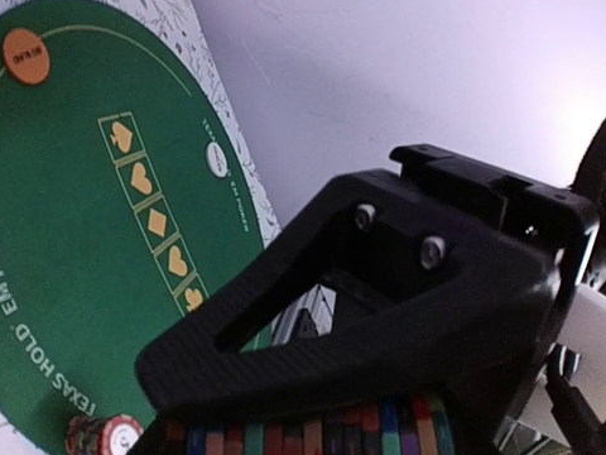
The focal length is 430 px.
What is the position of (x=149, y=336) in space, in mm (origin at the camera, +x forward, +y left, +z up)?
(353, 133, -96)

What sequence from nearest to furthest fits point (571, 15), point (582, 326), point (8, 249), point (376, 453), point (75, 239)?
point (376, 453) → point (582, 326) → point (8, 249) → point (75, 239) → point (571, 15)

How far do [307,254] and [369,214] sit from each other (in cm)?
1.9

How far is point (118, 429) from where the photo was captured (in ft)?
0.773

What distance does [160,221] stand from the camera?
41.3cm

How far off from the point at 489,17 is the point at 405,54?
0.150 metres

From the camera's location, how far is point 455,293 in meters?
0.077

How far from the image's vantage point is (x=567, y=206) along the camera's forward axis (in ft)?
0.286

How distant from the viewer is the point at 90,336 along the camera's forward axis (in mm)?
289

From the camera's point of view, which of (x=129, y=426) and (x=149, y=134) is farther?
(x=149, y=134)

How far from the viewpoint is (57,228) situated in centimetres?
28.4

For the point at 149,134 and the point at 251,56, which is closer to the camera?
the point at 149,134

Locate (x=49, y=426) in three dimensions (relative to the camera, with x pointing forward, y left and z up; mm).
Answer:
(230, 165, -133)

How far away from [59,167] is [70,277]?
0.281ft

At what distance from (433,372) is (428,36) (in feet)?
2.102

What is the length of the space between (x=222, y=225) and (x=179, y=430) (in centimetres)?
46.4

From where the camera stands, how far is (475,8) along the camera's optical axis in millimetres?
569

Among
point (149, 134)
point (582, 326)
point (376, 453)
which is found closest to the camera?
point (376, 453)

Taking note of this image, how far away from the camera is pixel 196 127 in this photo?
0.527 meters

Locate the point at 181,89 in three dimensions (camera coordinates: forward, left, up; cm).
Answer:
(51.0, 15.5, 17.3)

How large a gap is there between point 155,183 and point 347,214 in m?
0.352

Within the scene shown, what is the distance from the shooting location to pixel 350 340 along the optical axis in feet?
0.243
